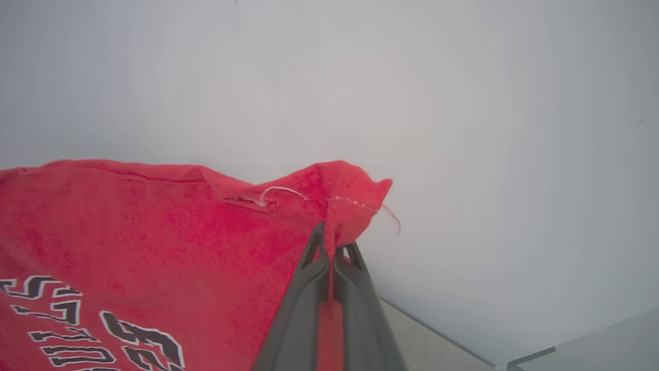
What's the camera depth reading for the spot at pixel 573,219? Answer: Approximately 320 mm.
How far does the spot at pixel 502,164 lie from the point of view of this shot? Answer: Approximately 331 mm.
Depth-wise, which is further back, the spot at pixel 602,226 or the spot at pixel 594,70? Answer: The spot at pixel 602,226.
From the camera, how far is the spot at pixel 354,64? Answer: Approximately 358 mm.
